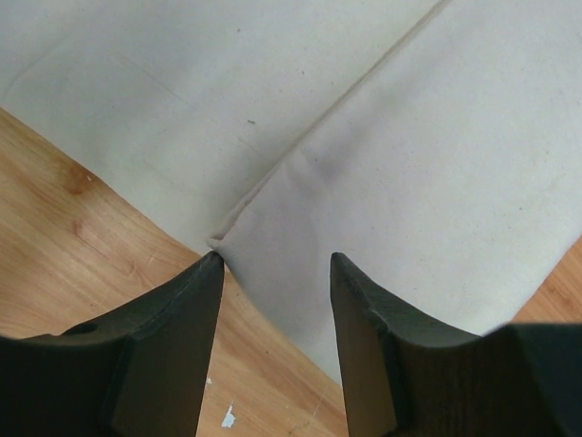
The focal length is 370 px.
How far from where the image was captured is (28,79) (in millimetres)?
165

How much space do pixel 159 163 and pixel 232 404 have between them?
150 mm

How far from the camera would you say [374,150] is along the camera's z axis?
0.186 m

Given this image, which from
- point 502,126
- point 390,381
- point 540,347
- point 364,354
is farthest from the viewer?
point 502,126

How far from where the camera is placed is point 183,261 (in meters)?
0.209

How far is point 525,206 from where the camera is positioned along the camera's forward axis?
202 mm

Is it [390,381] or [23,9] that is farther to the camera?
[23,9]

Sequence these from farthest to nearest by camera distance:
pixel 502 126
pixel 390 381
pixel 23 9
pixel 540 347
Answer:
pixel 502 126 > pixel 23 9 > pixel 390 381 > pixel 540 347

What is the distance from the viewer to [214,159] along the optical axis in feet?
0.592

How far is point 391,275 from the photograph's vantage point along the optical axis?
191 millimetres

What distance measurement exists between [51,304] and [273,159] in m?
0.141

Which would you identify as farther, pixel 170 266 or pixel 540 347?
pixel 170 266

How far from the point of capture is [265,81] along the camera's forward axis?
7.07 inches

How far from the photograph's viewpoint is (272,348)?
0.227 metres

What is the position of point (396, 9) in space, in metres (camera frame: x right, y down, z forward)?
(0.053, -0.104, 0.182)

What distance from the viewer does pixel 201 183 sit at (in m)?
0.182

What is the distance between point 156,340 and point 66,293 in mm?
151

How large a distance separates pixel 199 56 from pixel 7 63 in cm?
8.4

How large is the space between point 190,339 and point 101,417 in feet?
0.140

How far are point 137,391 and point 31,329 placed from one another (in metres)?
0.170

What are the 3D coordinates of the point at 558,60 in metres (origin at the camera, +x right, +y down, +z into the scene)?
(0.144, -0.085, 0.196)

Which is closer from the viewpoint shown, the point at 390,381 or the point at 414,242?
the point at 390,381

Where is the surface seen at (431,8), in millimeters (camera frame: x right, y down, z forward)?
(71, -106, 184)
